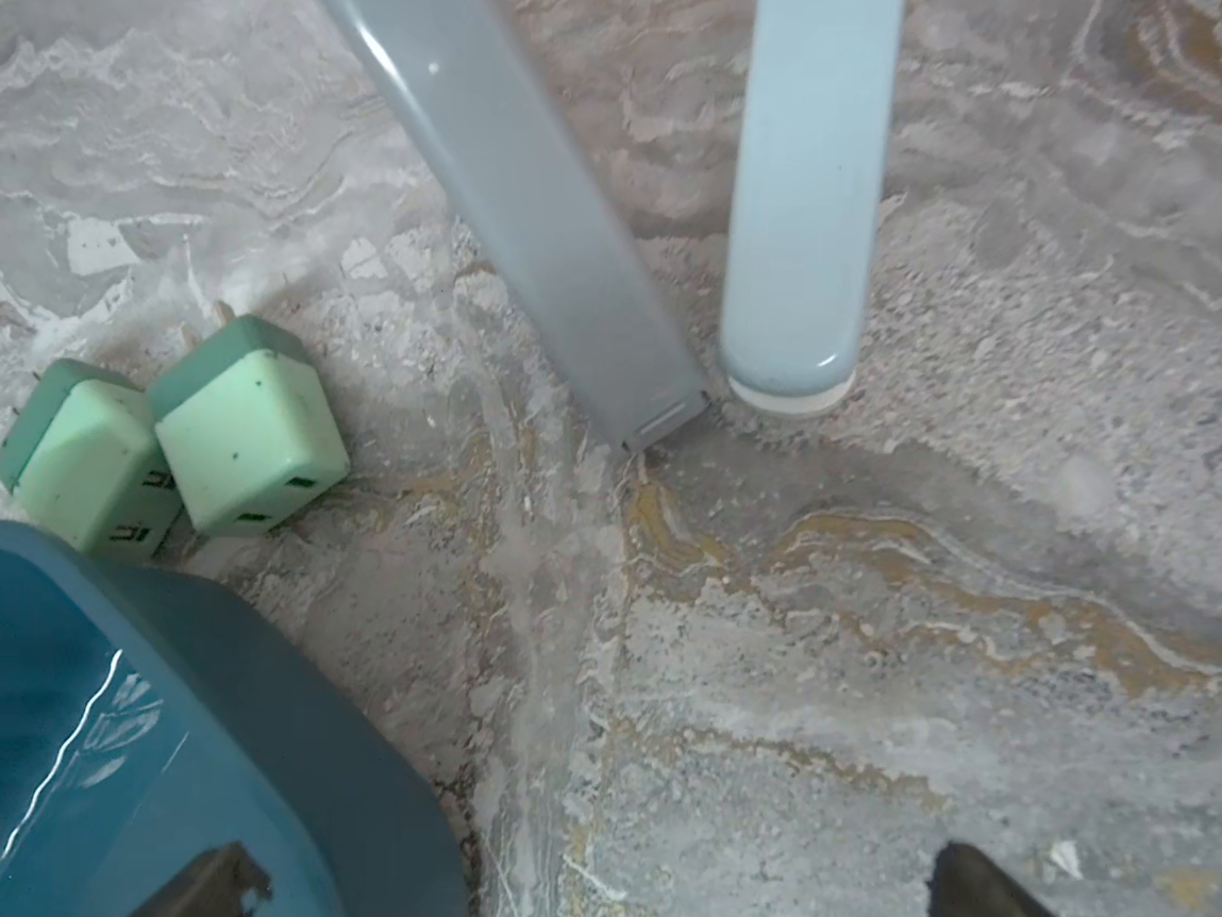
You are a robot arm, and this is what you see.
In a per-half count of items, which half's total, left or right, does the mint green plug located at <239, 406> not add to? right
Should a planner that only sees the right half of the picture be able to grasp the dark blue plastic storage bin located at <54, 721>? no
